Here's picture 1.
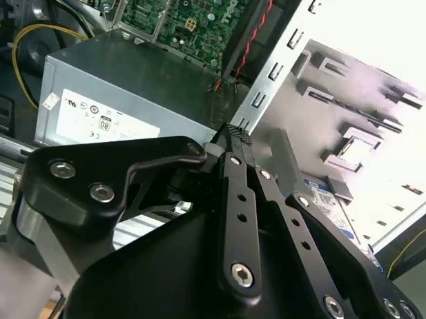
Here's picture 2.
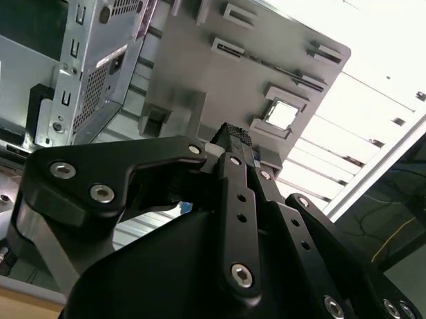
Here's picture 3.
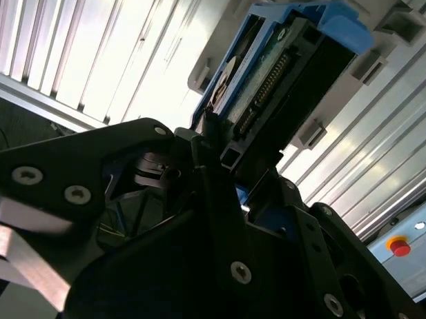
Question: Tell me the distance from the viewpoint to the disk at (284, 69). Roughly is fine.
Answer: approx. 110 mm

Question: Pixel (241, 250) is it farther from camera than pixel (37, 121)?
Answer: no

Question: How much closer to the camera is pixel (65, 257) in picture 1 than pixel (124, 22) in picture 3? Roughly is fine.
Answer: 270 mm

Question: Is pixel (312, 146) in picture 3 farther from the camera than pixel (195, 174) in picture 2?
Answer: yes

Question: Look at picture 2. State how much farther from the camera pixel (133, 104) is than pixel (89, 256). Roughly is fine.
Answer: approx. 308 mm

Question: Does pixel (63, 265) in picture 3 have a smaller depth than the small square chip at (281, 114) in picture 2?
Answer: yes

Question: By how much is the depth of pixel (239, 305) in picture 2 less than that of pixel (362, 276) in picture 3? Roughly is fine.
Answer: 36 mm

